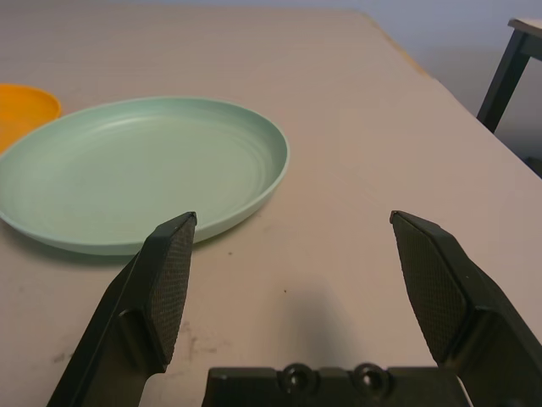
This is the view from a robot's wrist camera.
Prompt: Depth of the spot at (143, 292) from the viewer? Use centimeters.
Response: About 8.2 centimeters.

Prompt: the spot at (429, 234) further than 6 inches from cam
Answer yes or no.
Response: No.

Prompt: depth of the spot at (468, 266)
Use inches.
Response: About 3.4 inches.

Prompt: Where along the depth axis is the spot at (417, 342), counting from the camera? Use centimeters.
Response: About 16.8 centimeters.

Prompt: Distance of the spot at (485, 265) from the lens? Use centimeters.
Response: About 20.8 centimeters.

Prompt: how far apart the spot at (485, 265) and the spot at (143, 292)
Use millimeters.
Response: About 211 millimeters.

